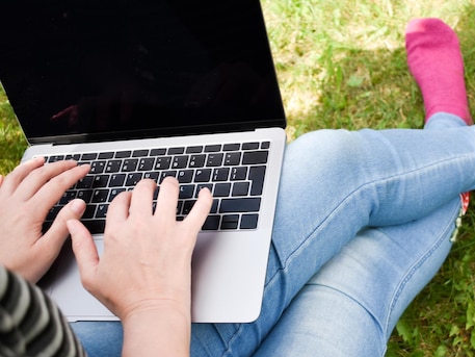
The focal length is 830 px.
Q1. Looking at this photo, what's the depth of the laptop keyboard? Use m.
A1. approx. 0.957 m

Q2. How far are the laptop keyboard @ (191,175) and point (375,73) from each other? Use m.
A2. approx. 0.560 m

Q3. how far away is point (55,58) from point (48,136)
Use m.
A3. approx. 0.108 m

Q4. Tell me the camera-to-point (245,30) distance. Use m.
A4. approx. 0.901 m

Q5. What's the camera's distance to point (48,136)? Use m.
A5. approx. 1.027 m

